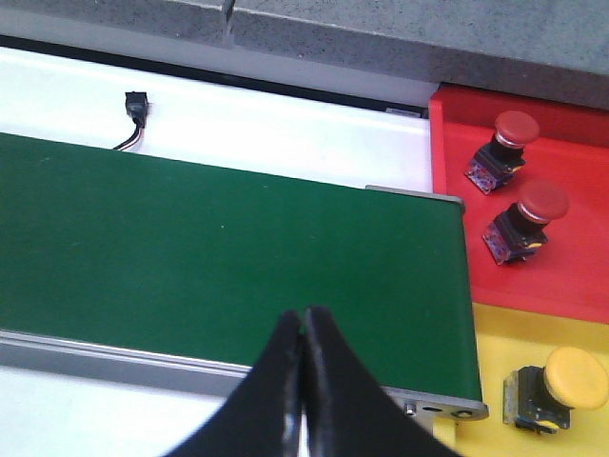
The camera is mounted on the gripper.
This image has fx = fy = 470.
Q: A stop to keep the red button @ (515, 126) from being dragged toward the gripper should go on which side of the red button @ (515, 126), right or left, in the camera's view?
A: left
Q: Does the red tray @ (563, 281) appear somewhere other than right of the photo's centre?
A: no
